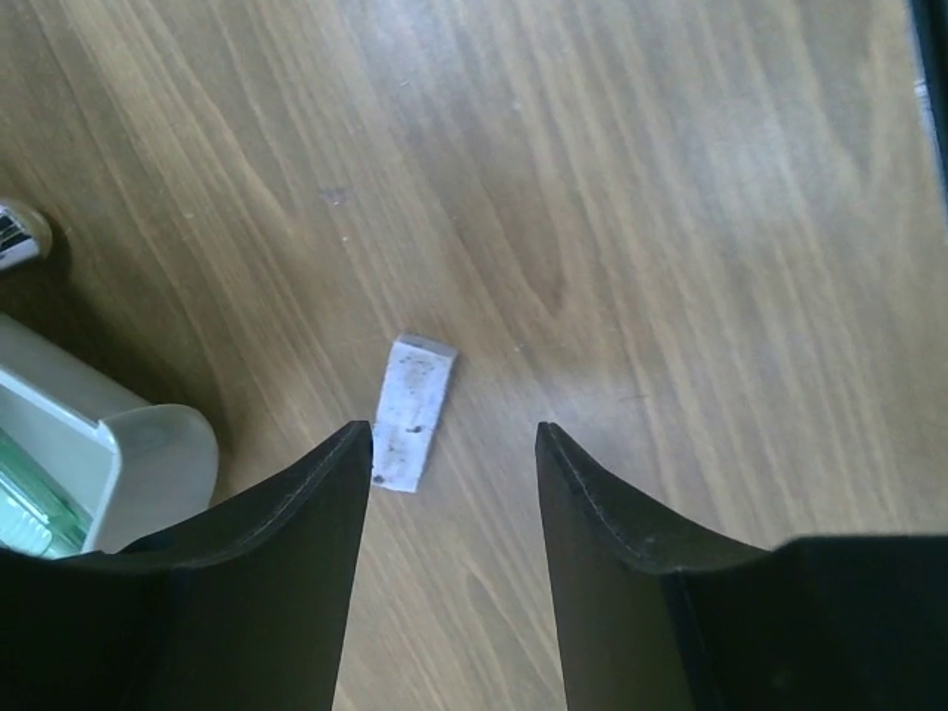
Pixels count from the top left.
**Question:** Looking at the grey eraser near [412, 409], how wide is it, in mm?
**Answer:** 21 millimeters

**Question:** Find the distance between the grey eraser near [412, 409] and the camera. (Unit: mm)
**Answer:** 194 millimeters

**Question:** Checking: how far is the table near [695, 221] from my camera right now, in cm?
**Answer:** 17.0 centimeters

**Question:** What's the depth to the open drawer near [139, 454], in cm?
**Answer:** 12.2 centimeters

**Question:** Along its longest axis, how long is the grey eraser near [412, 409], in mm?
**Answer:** 55 millimeters

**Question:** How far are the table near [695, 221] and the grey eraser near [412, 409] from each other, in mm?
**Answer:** 106 millimeters

